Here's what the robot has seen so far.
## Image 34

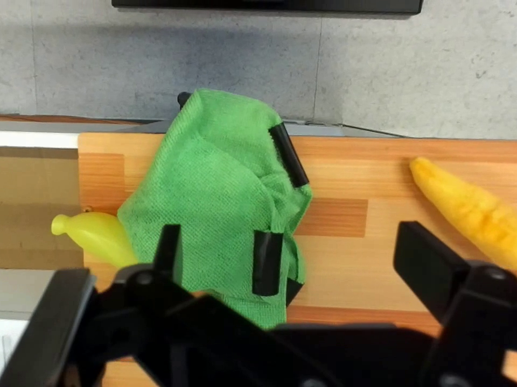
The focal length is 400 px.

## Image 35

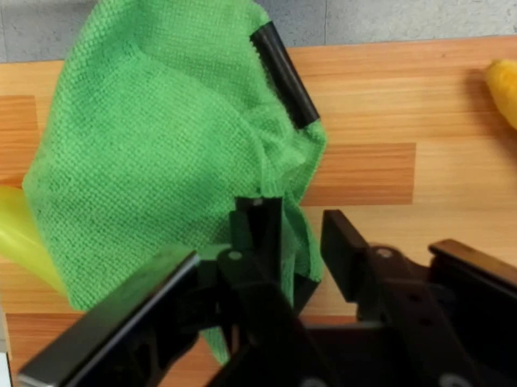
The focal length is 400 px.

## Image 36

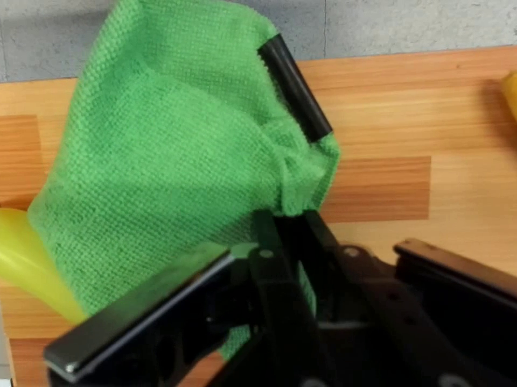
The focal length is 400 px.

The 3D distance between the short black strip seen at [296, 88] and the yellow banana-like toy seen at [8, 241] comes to 150 mm.
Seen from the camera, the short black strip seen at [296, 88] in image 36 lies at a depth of 167 mm.
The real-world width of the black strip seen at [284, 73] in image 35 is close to 11 mm.
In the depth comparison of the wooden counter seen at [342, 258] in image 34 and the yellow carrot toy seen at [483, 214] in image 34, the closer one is the yellow carrot toy.
